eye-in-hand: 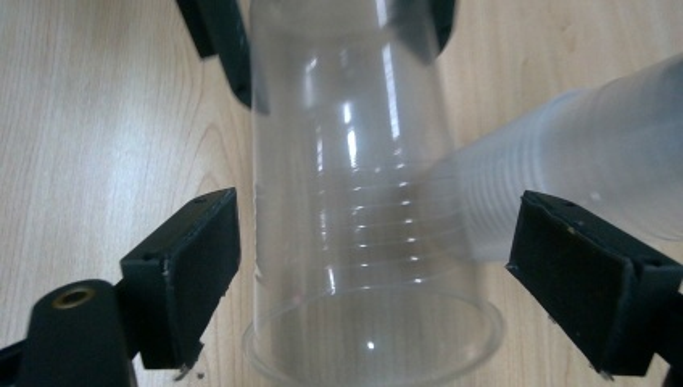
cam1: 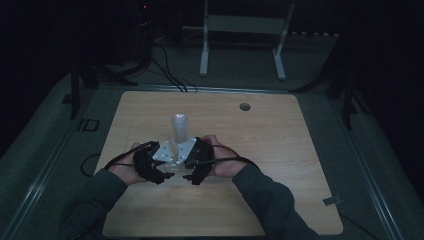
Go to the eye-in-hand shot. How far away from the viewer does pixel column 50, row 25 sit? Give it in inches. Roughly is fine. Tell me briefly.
That's 7 inches.
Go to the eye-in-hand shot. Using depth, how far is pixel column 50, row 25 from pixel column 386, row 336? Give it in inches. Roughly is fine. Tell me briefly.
~10 inches
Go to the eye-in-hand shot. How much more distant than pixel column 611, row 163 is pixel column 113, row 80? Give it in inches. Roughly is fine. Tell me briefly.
About 3 inches further away.
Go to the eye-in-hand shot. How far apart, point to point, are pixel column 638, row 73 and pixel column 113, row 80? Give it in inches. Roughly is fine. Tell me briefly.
I get 9 inches.
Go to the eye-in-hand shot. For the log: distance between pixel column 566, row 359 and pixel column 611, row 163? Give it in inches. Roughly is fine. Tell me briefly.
approx 7 inches
